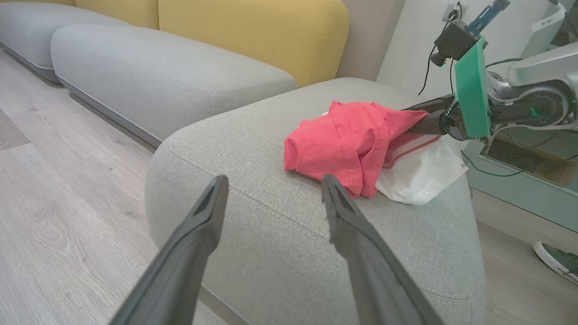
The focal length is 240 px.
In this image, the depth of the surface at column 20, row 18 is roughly 112.0cm.
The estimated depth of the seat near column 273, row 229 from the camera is 31.3cm.
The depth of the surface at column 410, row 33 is 122.1cm.
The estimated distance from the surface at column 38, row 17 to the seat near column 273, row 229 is 171.2cm.
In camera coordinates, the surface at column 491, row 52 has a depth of 108.4cm.
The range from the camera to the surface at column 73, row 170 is 73.5cm.
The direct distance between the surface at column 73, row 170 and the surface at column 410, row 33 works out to 158.8cm.
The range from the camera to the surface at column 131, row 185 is 73.9cm.
